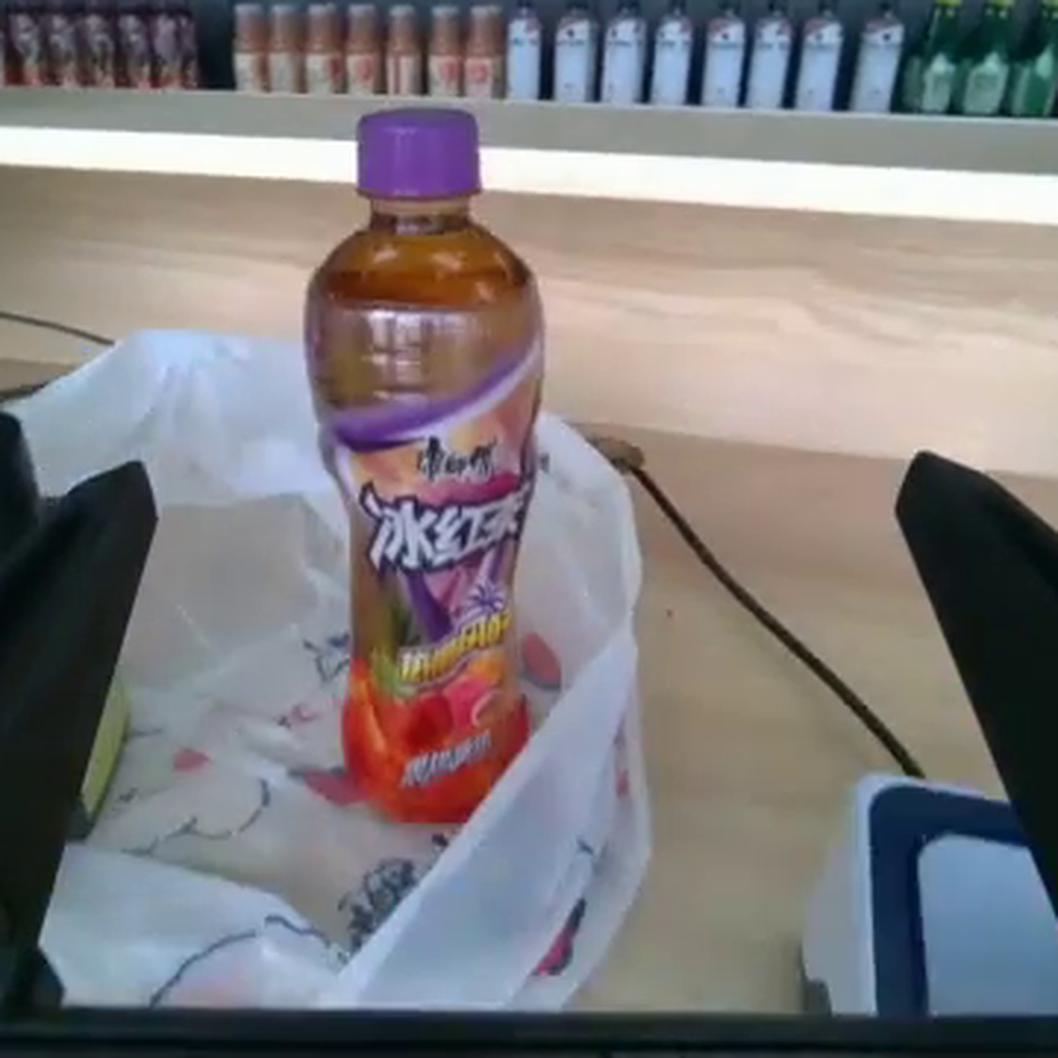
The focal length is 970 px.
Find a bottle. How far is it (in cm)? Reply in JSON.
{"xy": [424, 327], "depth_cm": 21.1}
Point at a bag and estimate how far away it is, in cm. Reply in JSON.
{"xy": [248, 894], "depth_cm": 29.6}
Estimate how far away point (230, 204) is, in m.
0.57
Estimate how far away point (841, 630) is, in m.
0.41
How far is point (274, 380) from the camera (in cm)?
40.6
